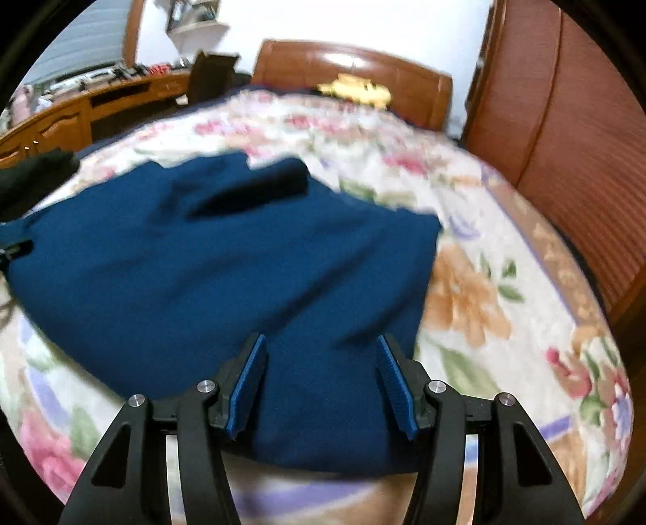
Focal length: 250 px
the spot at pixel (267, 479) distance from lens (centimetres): 10
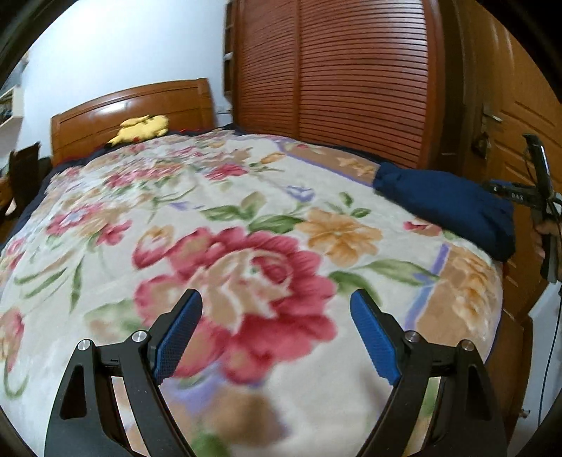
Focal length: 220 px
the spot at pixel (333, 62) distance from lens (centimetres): 67
